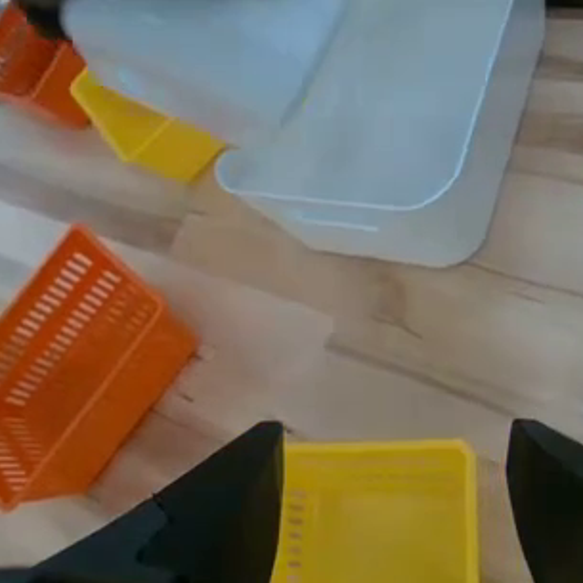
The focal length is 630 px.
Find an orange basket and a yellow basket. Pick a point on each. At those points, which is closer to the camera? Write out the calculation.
Orange basket: pixel (23, 69), depth ≈ 58.0 cm
Yellow basket: pixel (155, 140), depth ≈ 41.1 cm
Depths: 41.1 < 58.0
Closer: yellow basket
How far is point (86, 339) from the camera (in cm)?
45.3
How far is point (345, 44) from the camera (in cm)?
42.0
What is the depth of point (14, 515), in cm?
43.2
